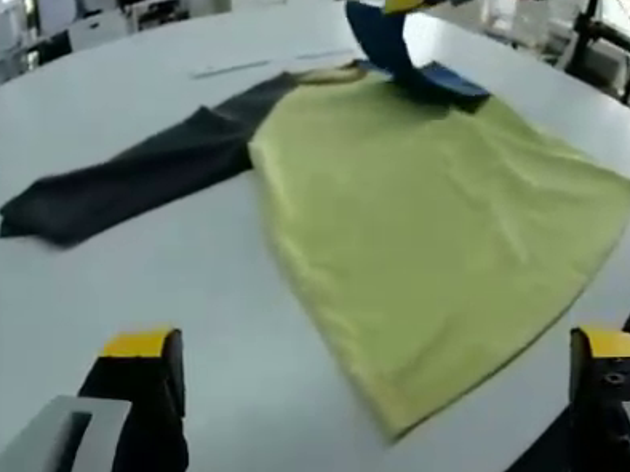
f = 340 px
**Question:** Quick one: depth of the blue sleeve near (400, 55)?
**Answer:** It's 33.9 centimetres away.

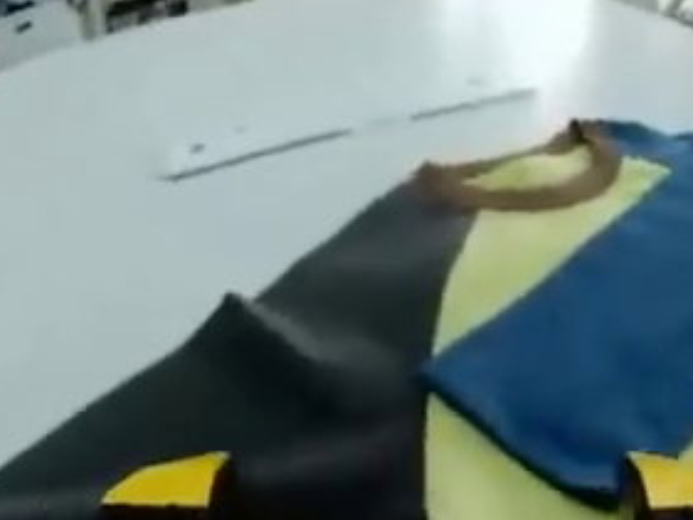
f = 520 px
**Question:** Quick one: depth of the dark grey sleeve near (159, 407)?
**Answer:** It's 18.2 centimetres away.

